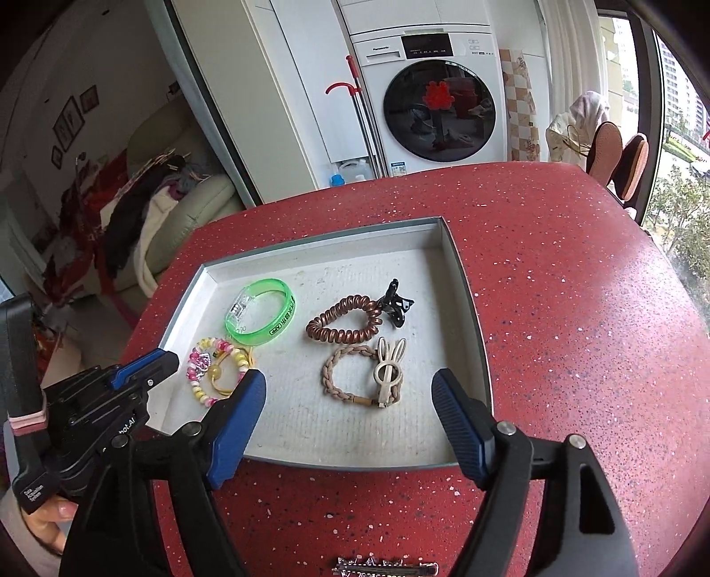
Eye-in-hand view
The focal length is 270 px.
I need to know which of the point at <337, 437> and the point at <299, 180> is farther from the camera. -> the point at <299, 180>
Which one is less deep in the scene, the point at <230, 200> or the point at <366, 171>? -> the point at <230, 200>
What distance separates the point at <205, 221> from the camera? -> 86.3 cm
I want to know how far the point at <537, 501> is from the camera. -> 10.3 cm
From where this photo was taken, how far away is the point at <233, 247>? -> 39.1 cm
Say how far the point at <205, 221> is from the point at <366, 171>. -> 79.1 cm
